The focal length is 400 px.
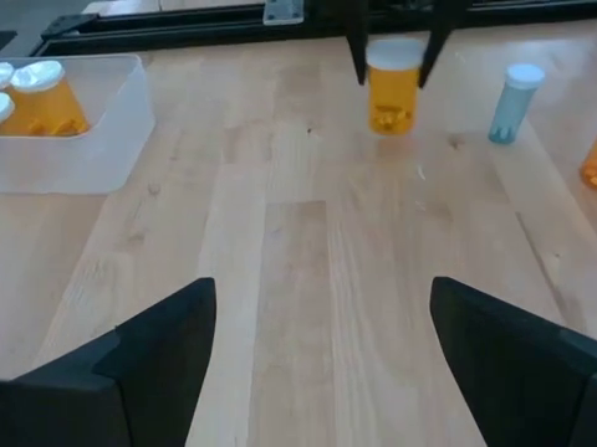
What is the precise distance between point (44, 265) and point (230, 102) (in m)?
0.23

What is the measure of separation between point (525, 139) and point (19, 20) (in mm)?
3517

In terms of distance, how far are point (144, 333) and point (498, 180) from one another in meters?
0.32

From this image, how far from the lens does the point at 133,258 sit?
295mm

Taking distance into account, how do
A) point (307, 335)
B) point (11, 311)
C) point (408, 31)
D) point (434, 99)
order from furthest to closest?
point (408, 31) → point (434, 99) → point (11, 311) → point (307, 335)

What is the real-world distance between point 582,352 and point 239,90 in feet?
1.38

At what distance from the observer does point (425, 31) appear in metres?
0.49

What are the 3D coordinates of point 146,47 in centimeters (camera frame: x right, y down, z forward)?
(-19.6, -22.6, 51.3)

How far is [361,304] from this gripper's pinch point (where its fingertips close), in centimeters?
15.6

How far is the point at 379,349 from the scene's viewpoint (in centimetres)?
23.9

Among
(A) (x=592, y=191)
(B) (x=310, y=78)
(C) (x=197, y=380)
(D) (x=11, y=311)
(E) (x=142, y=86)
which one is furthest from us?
(B) (x=310, y=78)

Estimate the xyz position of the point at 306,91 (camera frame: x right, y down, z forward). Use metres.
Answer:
(0.008, -0.140, 0.426)

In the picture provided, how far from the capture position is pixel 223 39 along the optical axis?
0.51 m

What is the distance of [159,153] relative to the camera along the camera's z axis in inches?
14.74

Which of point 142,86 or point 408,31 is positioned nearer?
point 142,86

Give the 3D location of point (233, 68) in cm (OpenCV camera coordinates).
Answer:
(-7.6, -18.0, 46.8)

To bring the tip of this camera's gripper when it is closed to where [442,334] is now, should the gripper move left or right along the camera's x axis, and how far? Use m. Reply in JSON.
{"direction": "right", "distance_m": 0.028}

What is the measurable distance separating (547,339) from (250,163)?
0.31m

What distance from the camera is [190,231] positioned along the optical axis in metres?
0.31

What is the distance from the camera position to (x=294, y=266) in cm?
28.2

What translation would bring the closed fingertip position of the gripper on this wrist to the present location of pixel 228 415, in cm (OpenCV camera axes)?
(-4.6, 8.6, 11.0)

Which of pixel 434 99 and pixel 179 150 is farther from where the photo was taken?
pixel 434 99

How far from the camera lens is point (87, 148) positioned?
303 millimetres

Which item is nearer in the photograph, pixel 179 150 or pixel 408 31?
pixel 179 150

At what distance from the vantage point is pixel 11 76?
0.36 metres

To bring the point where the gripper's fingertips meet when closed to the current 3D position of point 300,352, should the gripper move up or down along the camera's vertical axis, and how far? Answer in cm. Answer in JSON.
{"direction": "down", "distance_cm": 5.7}

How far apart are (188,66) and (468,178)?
343 mm
